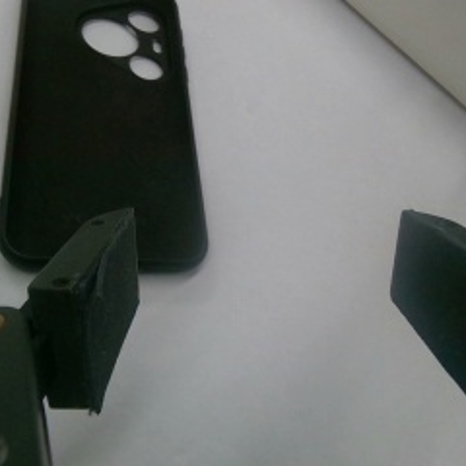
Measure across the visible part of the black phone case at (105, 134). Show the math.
Real span ≈ 8.0 cm
Endpoints: (10, 134), (191, 134)
Span in the image = 191 - 10 = 181 px
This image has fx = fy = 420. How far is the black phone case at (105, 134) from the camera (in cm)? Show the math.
Distance from the camera = focal length * real span / span in the image = 420 * 8.0 / 181 = 18.6 cm
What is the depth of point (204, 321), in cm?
16.8
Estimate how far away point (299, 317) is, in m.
0.185
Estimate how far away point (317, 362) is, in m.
0.178
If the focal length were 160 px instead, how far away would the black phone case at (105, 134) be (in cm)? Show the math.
Distance from the camera = focal length * real span / span in the image = 160 * 8.0 / 181 = 7.1 cm
